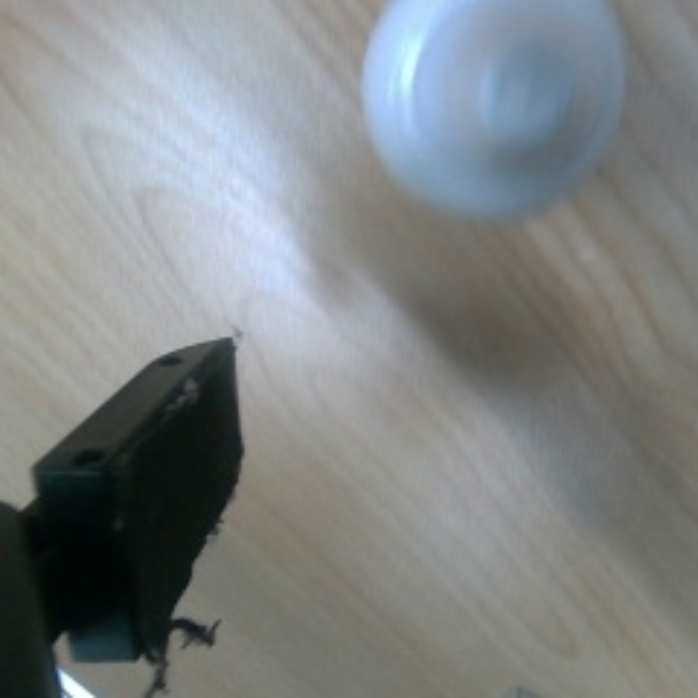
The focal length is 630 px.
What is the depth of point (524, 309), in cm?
13.5
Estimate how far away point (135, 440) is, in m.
0.07
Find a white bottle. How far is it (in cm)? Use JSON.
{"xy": [495, 74], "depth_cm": 11.7}
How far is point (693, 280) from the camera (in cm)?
13.0
